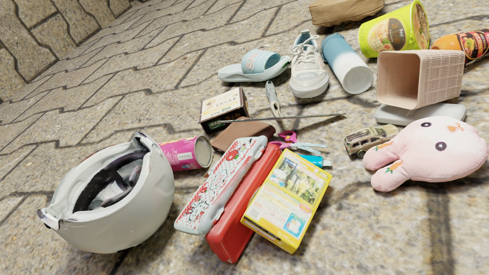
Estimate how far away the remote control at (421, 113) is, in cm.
59.4
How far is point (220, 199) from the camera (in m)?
0.52
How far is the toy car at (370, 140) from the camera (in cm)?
58.3
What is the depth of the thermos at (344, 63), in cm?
79.7
